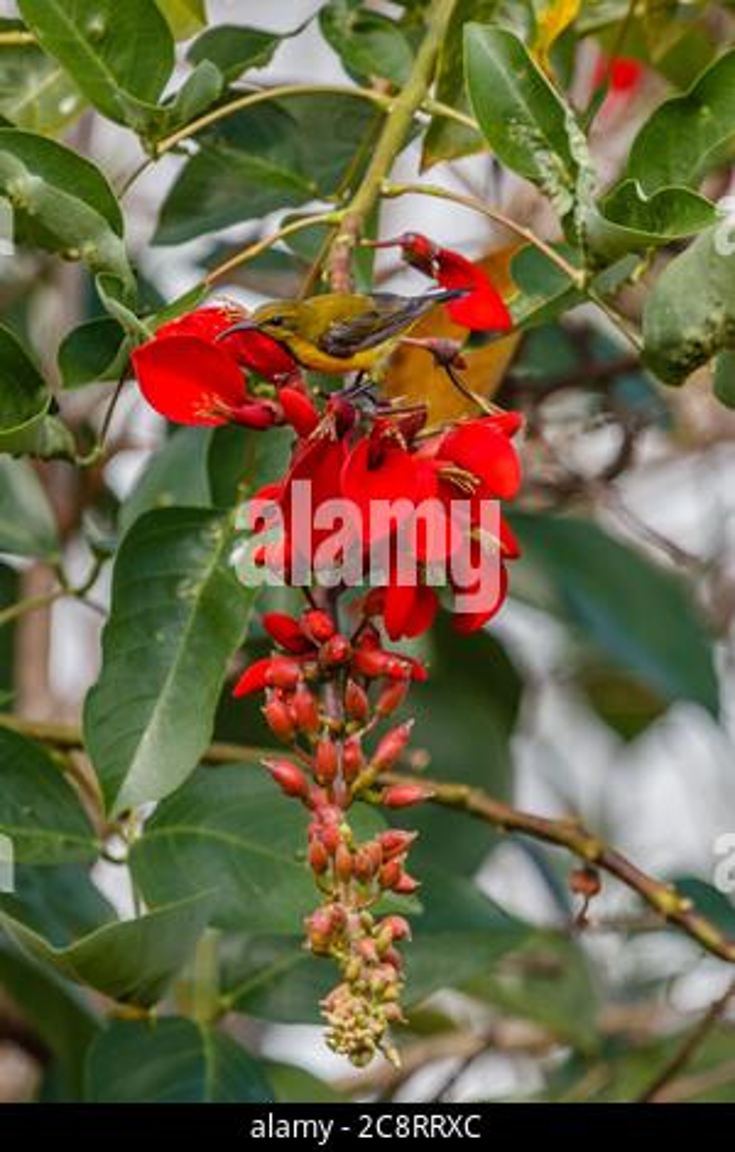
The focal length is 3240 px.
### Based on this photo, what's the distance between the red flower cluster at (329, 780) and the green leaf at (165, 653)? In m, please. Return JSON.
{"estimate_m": 0.22}

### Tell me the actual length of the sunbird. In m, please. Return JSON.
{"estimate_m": 0.10}

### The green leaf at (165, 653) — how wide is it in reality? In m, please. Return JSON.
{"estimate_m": 0.06}

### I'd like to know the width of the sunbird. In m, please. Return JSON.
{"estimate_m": 0.03}

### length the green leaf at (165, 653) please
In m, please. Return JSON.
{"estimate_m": 0.14}

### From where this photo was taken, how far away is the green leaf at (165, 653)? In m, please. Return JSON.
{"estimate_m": 1.48}

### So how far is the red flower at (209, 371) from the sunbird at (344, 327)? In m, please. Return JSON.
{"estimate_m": 0.07}

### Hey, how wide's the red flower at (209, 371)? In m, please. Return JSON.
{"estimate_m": 0.05}

